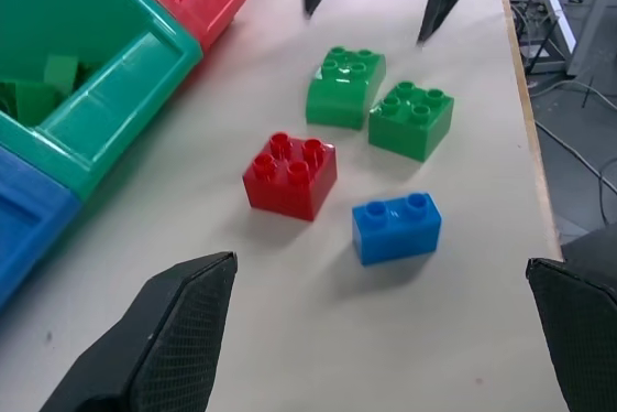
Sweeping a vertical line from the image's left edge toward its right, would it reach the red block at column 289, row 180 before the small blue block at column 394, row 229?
yes

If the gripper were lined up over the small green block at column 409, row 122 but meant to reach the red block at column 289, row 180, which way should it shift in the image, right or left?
left

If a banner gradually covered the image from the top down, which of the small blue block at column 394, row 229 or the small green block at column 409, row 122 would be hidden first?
the small green block

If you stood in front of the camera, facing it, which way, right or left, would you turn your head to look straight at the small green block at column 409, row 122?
left

